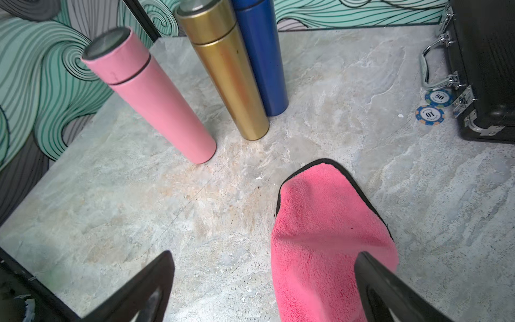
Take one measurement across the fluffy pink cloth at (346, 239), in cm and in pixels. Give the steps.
Physical size ≈ 15.3 cm
Opposite edges: (271, 241), (392, 239)
Size in pixels = √((392 - 271)² + (241 - 239)²) = 121 px
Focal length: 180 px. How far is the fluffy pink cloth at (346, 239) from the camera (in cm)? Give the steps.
Distance from the camera = focal length · physical size / size in pixels = 180 · 15.3 / 121 = 22.8 cm
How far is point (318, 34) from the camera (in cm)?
48.7
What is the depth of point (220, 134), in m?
0.41
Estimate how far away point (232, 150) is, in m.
0.38
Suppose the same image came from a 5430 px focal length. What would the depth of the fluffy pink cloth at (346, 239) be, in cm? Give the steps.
Distance from the camera = focal length · physical size / size in pixels = 5430 · 15.3 / 121 = 686.6 cm
